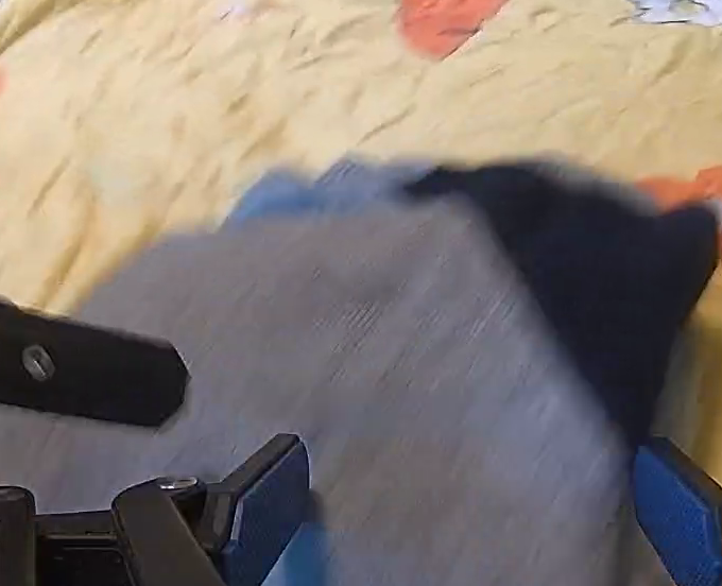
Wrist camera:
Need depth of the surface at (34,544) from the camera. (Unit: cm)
8.2 cm
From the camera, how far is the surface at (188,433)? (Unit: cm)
18.4 cm
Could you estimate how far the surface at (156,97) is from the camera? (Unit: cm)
49.9 cm
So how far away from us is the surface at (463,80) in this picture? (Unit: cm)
47.1 cm
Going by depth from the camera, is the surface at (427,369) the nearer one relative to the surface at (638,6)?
yes
